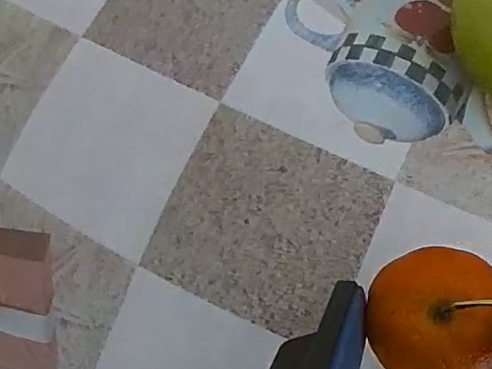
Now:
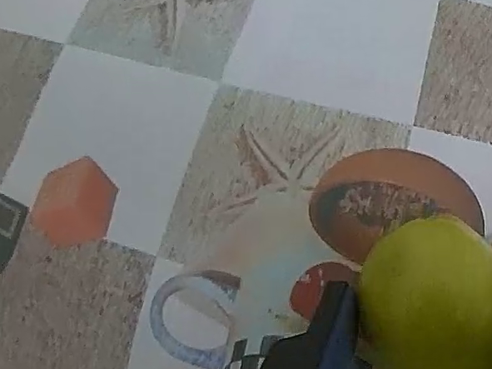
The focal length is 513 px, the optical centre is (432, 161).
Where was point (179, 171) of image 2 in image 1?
out of view
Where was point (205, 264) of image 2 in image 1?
out of view
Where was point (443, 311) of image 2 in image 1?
out of view
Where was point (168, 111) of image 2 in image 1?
out of view
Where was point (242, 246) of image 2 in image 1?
out of view
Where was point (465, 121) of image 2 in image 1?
out of view
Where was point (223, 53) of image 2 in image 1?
out of view
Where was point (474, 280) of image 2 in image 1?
out of view
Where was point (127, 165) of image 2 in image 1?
out of view
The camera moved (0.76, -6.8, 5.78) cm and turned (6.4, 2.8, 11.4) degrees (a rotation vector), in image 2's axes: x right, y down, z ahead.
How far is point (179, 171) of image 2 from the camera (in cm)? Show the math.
Same point in image 1: out of view, so can't triangulate
Depth by eye ≈ 14.4 cm
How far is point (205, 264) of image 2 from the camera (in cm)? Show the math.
Same point in image 1: out of view, so can't triangulate
Depth by eye ≈ 13.4 cm
